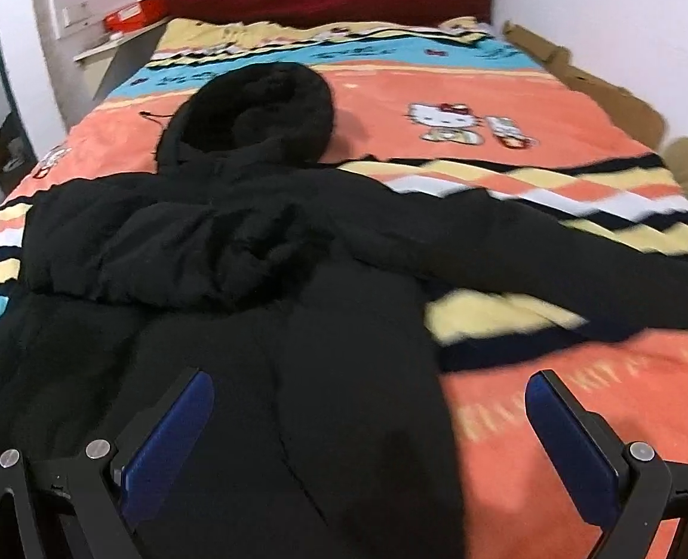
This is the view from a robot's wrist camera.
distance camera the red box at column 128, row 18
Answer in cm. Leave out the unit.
110.3

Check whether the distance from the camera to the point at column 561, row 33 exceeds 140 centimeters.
no

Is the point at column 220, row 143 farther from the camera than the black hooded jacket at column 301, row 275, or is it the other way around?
point at column 220, row 143

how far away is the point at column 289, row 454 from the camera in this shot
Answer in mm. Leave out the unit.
202

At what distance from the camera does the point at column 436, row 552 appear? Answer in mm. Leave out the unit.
157

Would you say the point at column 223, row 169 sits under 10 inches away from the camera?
no

